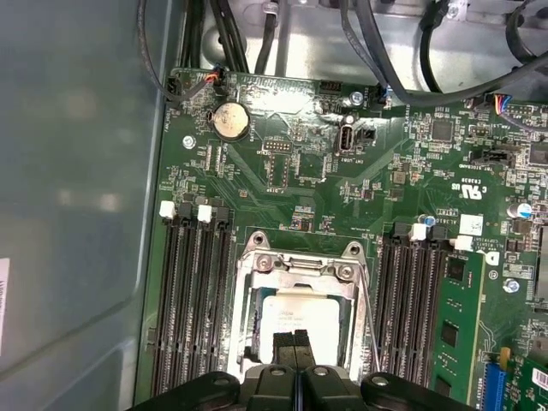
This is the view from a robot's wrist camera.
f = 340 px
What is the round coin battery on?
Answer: The round coin battery is on the green circuit board.
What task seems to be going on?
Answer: Working on a computer's CPU socket
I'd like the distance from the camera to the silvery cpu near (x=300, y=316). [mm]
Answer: Estimated at 188 mm.
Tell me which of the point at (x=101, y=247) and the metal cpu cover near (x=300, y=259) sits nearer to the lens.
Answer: The point at (x=101, y=247), it seems.
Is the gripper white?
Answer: No, the gripper is black.
